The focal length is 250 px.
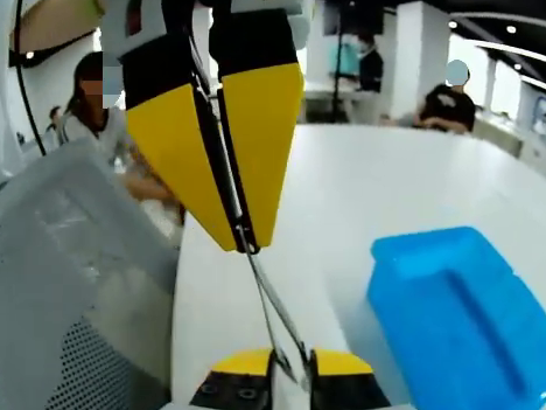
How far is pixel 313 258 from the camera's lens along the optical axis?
234mm

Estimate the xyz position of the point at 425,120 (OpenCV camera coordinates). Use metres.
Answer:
(1.225, -0.723, 1.671)

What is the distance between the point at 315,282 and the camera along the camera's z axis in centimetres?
20.8

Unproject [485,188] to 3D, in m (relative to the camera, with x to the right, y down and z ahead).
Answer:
(0.440, -0.047, 0.374)

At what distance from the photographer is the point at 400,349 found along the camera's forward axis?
0.433 feet

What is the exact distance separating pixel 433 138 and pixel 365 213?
598 millimetres

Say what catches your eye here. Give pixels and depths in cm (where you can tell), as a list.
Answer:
- blue container [439, 280]: 19.0 cm
- grey mesh chair [20, 315]
- white table [322, 187]: 35.9 cm

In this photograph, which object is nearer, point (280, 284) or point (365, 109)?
point (280, 284)

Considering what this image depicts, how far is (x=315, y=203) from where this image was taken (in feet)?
1.06

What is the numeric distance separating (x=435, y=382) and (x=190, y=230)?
275mm

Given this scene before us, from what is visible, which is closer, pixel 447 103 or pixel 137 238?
pixel 137 238

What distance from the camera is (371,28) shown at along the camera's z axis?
51.52 inches

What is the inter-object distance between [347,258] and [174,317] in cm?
16.9

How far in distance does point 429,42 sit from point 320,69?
6.022 ft

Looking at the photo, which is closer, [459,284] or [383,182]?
[459,284]

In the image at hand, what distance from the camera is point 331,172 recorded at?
16.10 inches

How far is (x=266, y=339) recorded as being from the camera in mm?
161

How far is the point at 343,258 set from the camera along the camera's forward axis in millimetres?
232
